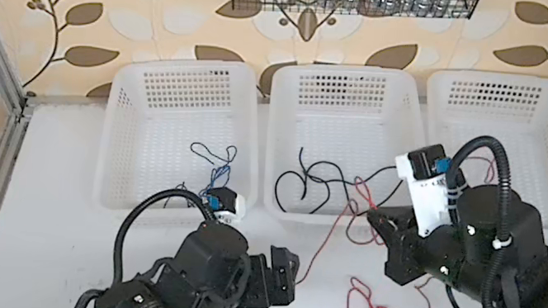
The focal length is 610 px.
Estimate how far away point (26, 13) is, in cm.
111.1
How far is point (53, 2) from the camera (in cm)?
109.0
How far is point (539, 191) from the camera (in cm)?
108.0
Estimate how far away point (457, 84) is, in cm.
113.1
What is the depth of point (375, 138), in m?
1.166
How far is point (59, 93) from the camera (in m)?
1.259
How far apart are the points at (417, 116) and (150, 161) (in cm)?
49.1
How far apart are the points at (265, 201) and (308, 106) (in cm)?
29.0
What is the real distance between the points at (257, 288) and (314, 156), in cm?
47.0
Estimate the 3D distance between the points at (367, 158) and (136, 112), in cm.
44.9
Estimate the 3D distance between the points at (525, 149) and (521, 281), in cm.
67.2
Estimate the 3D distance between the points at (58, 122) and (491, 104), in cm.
84.2
